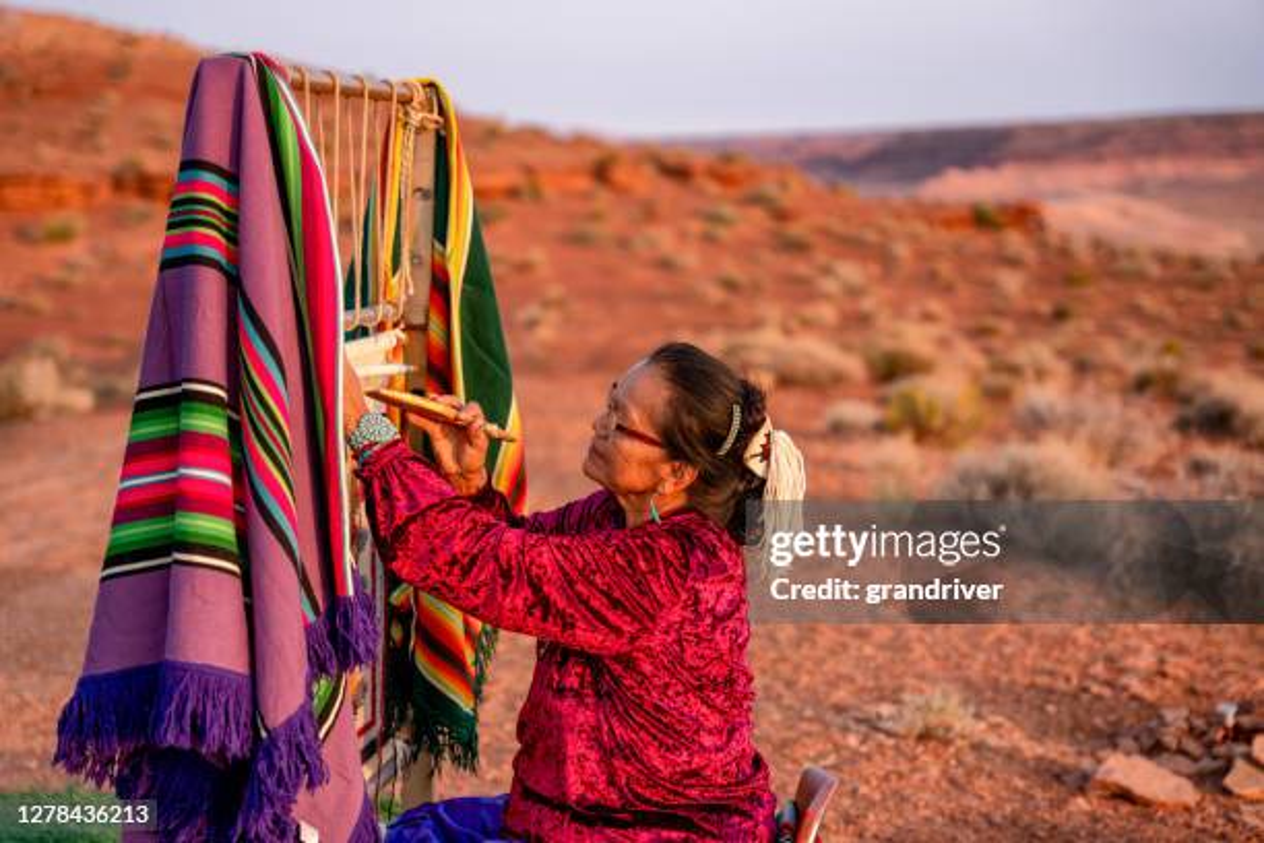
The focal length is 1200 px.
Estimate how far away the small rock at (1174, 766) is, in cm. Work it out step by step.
Opposite edges: (1156, 755), (1194, 772)
Physical span ≈ 17.5 cm
Span in the image = √((1194 - 1156)² + (772 - 755)²) = 42 px
Depth = focal length · physical span / span in the image = 1200 · 17.5 / 42 = 500.0 cm
